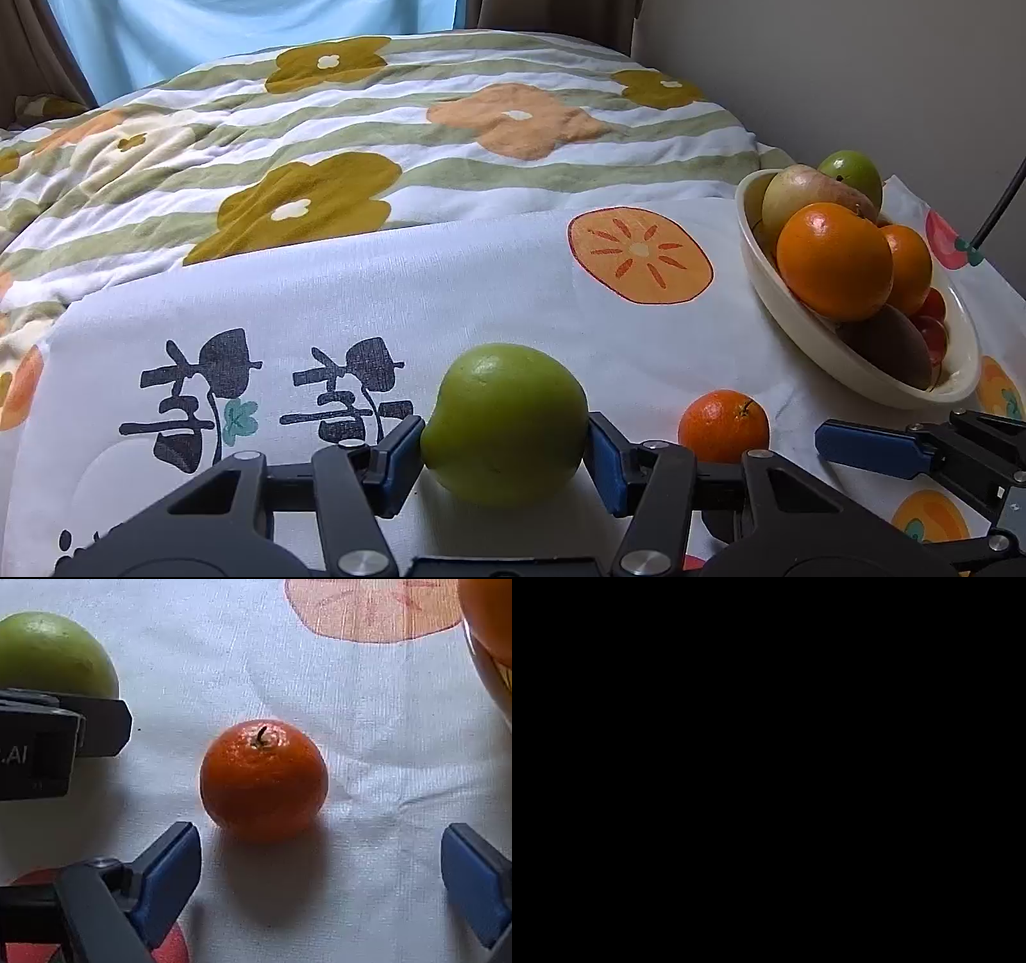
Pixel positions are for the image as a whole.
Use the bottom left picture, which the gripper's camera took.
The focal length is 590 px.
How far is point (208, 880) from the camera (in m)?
0.17
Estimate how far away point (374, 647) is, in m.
0.23
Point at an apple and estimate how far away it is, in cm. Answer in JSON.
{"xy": [45, 656], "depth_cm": 17.5}
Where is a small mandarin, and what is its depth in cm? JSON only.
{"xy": [263, 782], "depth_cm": 16.0}
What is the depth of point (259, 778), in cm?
16.0
